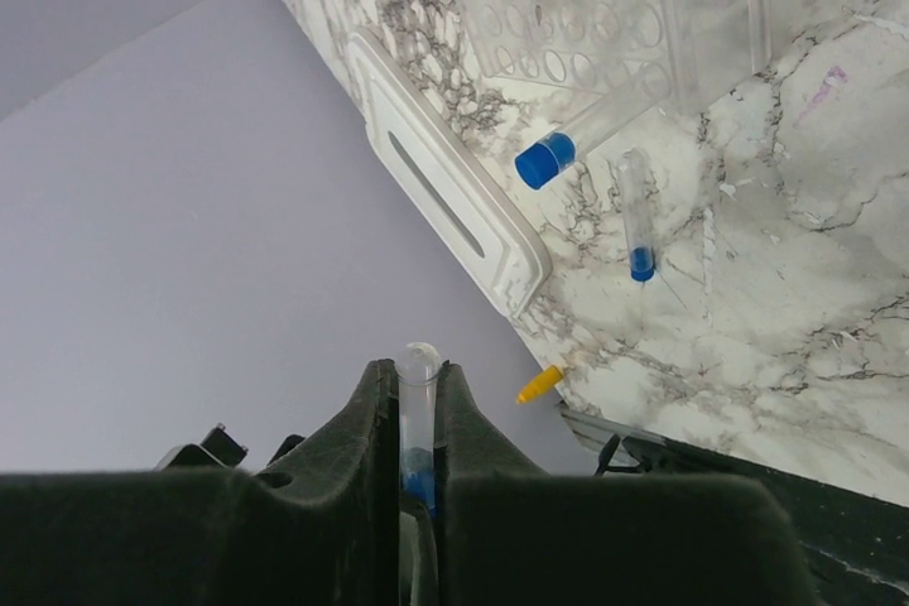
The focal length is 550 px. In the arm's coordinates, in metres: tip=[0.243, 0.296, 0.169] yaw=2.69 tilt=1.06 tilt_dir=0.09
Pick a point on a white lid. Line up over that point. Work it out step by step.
White lid: at (447, 176)
Spot straight below the gripper: (836, 98)
Error right in the picture ≈ -0.176 m
Error up in the picture ≈ -0.310 m
Picture right, in the arm's axes = (cos(yaw), sin(yaw)) = (cos(2.69), sin(2.69)) = (-0.900, 0.436)
Picture up, in the arm's axes = (-sin(yaw), cos(yaw)) = (-0.436, -0.900)
Move = error right × picture right + error up × picture up = -0.176 × (-0.900, 0.436) + (-0.310) × (-0.436, -0.900) = (0.294, 0.202) m
Goal = tip + move = (0.243, 0.296) + (0.294, 0.202) = (0.537, 0.498) m
Length of the move = √(0.294² + 0.202²) = 0.357 m
Lined up to begin with (within 0.02 m)? 0.357 ≥ 0.02, so no
